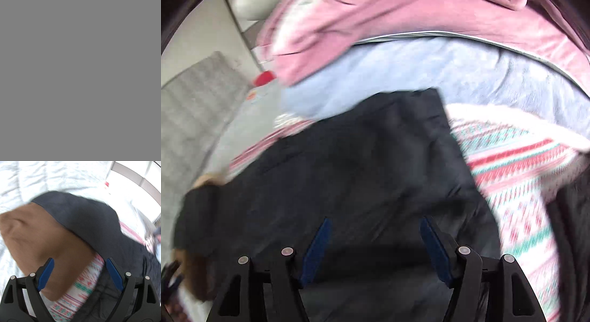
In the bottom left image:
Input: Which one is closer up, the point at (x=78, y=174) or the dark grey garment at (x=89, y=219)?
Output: The dark grey garment at (x=89, y=219)
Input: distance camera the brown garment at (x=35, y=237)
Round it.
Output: 0.14 m
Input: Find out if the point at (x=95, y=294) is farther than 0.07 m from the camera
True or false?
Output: True
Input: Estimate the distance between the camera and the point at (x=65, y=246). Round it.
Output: 0.16 m
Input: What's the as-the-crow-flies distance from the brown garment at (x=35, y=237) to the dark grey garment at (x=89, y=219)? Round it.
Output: 0.14 m
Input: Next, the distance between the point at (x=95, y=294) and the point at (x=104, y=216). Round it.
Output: 0.24 m
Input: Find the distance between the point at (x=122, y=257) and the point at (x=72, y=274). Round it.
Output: 0.21 m
